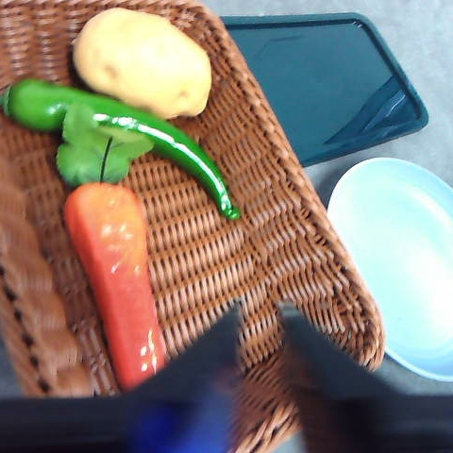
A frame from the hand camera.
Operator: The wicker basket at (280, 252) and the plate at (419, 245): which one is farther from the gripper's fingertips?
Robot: The plate
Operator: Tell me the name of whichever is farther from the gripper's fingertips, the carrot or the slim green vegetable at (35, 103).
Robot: The slim green vegetable
